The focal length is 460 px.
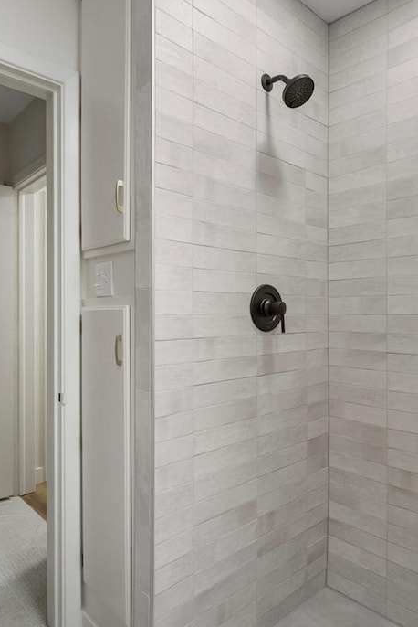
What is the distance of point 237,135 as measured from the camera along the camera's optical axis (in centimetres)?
164

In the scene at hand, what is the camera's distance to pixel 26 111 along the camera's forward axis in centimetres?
296

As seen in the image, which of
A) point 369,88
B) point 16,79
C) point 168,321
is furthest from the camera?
point 369,88

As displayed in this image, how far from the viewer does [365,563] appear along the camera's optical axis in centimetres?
193

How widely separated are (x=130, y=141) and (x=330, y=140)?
3.34 ft

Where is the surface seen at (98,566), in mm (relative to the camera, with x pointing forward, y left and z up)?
(1635, 399, -909)

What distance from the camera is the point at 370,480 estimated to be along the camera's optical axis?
193cm

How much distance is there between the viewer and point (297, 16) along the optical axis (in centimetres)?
193

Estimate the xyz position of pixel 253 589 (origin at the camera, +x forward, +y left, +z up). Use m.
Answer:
(1.69, -0.17, -1.03)

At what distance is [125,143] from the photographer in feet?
4.89

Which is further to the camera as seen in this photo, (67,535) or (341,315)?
(341,315)

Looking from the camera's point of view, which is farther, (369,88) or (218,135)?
(369,88)

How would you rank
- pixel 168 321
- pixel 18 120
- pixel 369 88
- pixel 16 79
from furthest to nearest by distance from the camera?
pixel 18 120, pixel 369 88, pixel 16 79, pixel 168 321

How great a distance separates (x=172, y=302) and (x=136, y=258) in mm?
184

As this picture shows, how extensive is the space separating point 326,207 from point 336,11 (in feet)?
2.66

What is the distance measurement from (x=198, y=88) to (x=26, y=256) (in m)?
2.05

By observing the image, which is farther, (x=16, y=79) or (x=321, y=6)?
(x=321, y=6)

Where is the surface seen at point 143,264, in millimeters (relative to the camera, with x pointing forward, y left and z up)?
(1414, 197, 146)

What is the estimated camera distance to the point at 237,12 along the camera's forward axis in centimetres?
166

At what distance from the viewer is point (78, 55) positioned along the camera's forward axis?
177cm

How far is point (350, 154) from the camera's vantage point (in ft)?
6.63

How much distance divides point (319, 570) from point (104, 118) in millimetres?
2042

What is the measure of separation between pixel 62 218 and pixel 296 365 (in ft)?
3.49
